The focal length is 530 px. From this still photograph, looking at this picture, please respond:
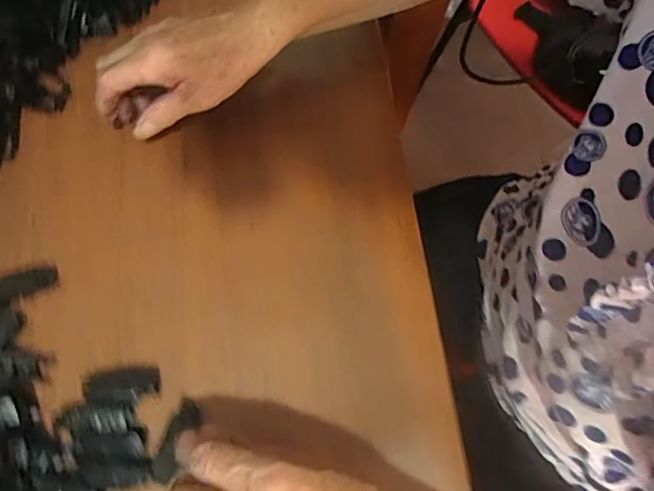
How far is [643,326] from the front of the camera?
0.296m

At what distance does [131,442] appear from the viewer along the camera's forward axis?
0.335 metres

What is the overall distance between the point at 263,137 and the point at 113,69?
12.7cm

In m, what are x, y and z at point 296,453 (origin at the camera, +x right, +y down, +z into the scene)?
(-0.021, 0.137, 0.361)

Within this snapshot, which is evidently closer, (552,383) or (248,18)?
(248,18)

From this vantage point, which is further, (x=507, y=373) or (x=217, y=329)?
(x=507, y=373)

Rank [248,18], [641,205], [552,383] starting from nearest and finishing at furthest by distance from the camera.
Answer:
[641,205], [248,18], [552,383]

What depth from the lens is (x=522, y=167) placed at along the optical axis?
3.793ft

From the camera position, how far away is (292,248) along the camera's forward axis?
15.99 inches

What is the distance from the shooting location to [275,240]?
1.337 ft

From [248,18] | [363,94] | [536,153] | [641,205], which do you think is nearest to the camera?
[641,205]

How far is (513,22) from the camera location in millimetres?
944

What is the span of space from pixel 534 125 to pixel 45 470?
3.641ft

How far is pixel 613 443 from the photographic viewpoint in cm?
37.5

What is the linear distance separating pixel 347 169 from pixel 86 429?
0.260 metres

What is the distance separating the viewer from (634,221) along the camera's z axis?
30.0cm

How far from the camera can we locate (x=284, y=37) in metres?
0.364

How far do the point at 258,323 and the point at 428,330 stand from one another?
12.1 centimetres

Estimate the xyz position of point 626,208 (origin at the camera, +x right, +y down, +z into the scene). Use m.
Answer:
(0.168, -0.022, 0.305)

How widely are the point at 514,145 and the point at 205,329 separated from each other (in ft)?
3.168

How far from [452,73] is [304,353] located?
961mm

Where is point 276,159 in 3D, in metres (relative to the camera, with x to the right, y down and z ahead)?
(-0.042, -0.071, 0.425)

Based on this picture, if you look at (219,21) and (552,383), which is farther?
(552,383)
